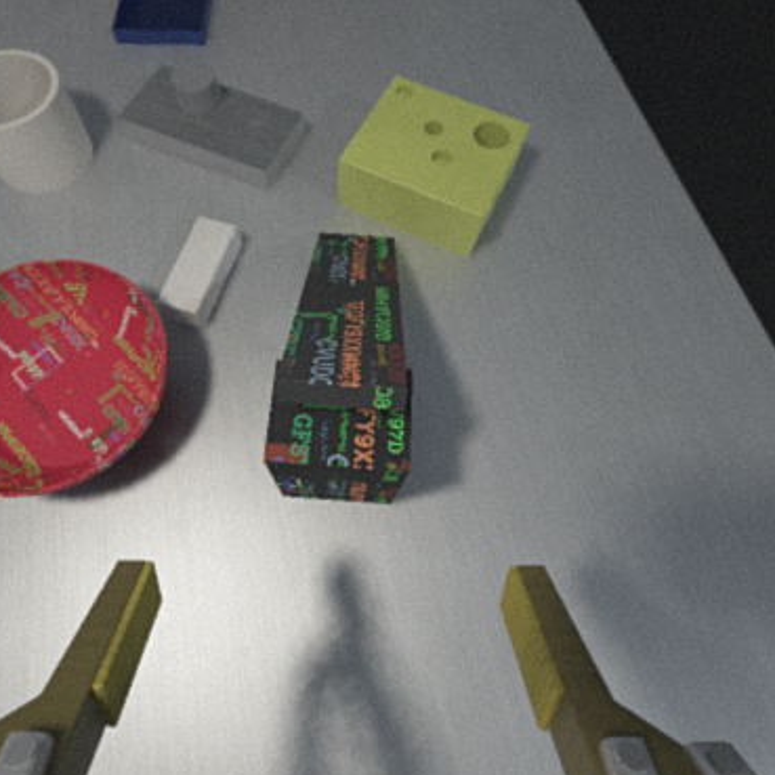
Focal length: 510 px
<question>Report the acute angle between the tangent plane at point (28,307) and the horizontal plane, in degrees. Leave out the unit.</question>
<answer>55</answer>
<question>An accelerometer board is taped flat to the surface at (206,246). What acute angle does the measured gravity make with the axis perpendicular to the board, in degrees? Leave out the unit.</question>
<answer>0</answer>
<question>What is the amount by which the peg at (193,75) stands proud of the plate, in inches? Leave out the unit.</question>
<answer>0.6</answer>
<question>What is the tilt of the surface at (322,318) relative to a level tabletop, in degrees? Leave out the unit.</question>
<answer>33</answer>
